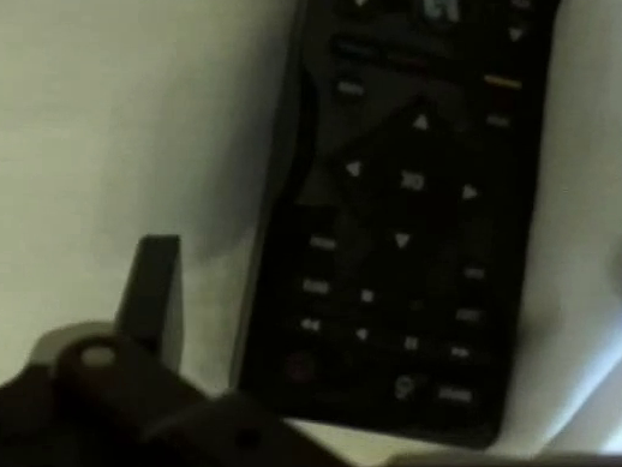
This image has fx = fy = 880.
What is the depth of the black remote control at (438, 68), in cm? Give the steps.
Physical size ≈ 5.2 cm
Edge pixels: (289, 43), (546, 86)
Size in the image = sqrt((546 - 289)^2 + (86 - 43)^2) = 261 px
Distance = focal length * physical size / size in the image = 880 * 5.2 / 261 = 17.5 cm
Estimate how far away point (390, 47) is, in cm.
17.1
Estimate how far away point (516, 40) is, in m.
0.17
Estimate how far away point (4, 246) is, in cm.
17.0
